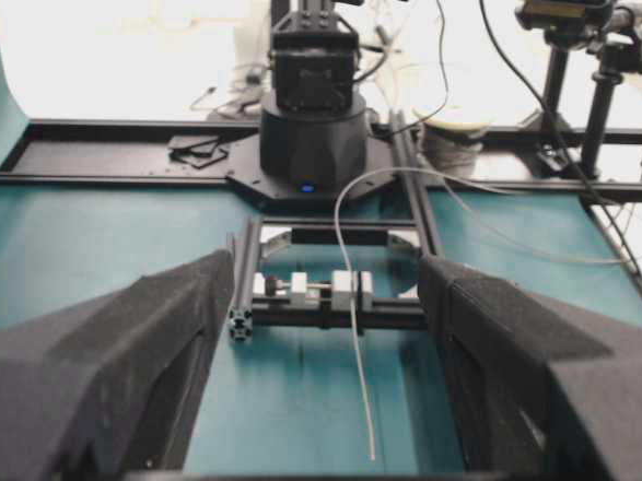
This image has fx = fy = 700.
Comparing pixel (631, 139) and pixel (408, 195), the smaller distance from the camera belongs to pixel (408, 195).
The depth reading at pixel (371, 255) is 70 cm.
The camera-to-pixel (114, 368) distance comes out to 10 cm.
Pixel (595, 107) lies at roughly 86 cm from the camera.
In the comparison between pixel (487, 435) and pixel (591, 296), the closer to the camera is pixel (487, 435).
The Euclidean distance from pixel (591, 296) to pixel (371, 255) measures 21 cm.
